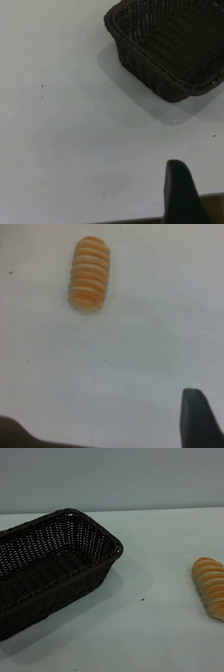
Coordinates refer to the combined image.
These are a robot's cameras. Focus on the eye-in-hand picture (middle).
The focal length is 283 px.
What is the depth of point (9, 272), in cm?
51.0
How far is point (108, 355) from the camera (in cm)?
45.1
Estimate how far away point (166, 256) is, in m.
0.549
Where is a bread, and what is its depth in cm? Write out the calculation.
Pixel: (89, 274)
Endpoints: (70, 272), (108, 277)
Size in the image = √((108 − 70)² + (277 − 272)²) = 38 px
Real size ≈ 6.4 cm
Distance = focal length × real size ÷ size in the image = 283 × 6.4 ÷ 38 = 47.7 cm
